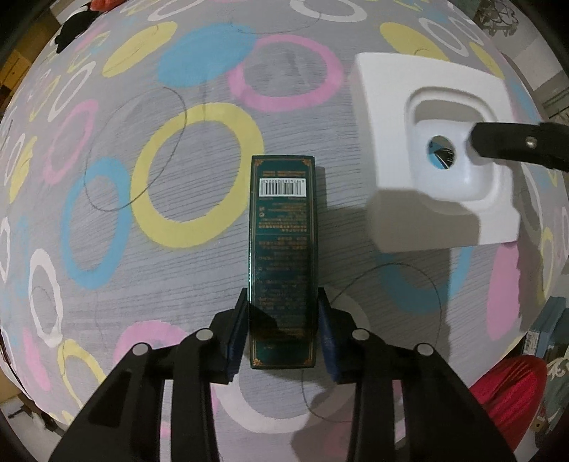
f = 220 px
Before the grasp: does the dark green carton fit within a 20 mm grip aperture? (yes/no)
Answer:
no
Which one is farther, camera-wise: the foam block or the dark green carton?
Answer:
the dark green carton
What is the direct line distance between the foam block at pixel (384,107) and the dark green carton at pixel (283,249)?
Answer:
83 mm
